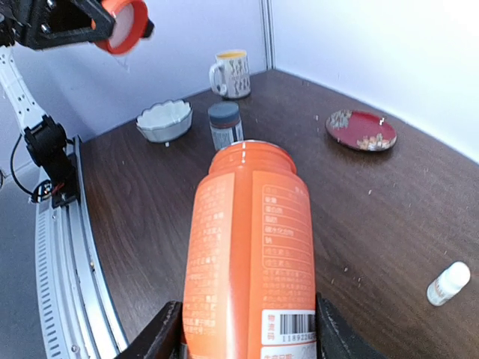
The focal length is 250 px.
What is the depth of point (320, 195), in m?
0.39
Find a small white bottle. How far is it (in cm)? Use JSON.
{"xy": [447, 284], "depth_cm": 20.6}
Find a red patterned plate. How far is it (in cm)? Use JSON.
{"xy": [363, 131], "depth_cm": 50.2}
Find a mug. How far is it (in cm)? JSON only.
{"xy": [232, 66], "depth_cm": 61.8}
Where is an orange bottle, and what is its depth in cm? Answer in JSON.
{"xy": [250, 292], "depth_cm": 7.0}
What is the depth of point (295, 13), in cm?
69.2
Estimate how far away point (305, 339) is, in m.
0.07
